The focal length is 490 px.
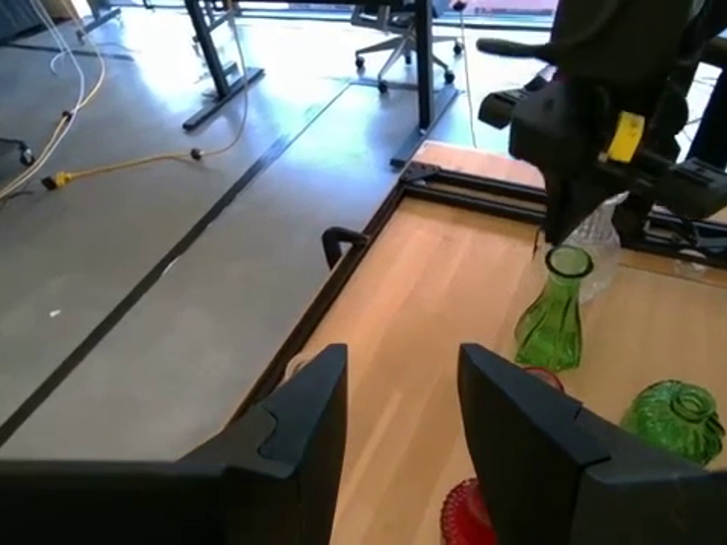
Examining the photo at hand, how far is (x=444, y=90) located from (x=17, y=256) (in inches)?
94.59

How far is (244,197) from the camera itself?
2.395 m

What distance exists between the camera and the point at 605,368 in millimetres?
617

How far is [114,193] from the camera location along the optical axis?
2.567 m

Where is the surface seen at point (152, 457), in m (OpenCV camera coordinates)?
(-0.673, 0.591, 1.534)

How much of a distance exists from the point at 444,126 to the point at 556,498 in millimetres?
2678

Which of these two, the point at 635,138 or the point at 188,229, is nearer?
the point at 635,138

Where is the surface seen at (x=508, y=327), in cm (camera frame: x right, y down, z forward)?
(19.9, 7.6, 67.9)

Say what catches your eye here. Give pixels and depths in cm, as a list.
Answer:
- vase (552, 321): 44.1 cm

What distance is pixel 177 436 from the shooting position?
1.572 meters

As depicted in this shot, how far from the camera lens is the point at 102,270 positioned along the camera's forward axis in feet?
7.120

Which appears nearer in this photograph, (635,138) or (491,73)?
(635,138)

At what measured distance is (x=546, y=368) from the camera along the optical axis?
1.590 feet

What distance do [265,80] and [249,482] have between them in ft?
11.397

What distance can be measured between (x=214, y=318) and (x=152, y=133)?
1599 mm

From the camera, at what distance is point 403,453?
576mm

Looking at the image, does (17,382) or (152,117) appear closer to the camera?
(17,382)

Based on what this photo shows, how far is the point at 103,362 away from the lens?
5.964 ft
